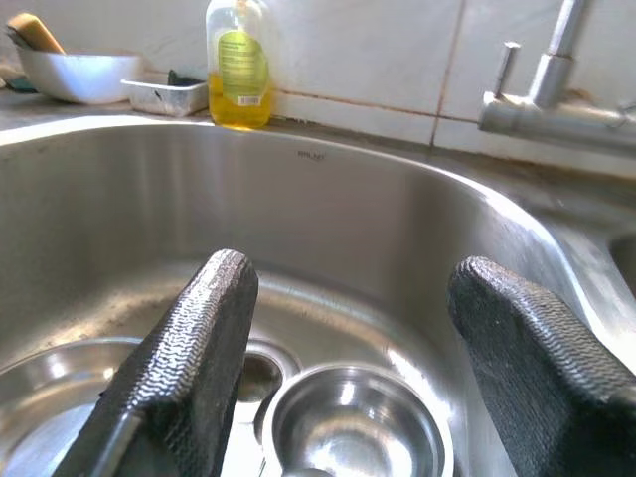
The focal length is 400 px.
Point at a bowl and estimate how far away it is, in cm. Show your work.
Location: (343, 419)
Edges: (264, 420), (440, 420)
Size in pixels = 440 - 264 = 176 px
True size ~ 13.9 cm
Distance = focal length * true size / size in pixels = 400 * 13.9 / 176 = 31.6 cm
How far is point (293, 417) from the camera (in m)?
0.33
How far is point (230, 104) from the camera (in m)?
0.43
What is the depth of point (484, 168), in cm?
38.8
